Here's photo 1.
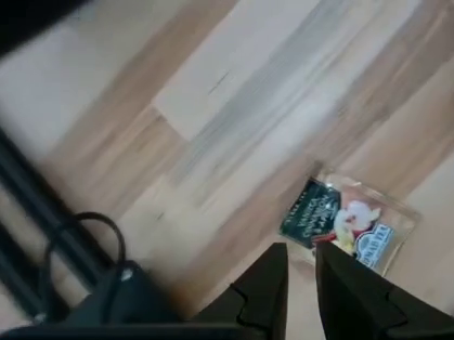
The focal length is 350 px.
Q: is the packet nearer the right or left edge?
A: right
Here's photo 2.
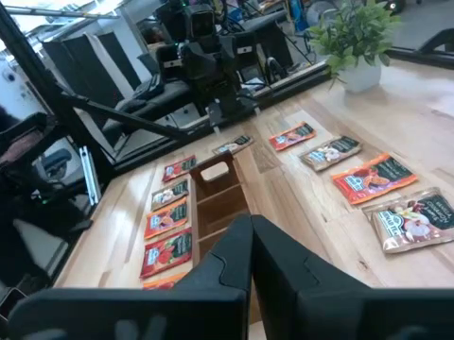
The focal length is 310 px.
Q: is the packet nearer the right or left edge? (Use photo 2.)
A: right
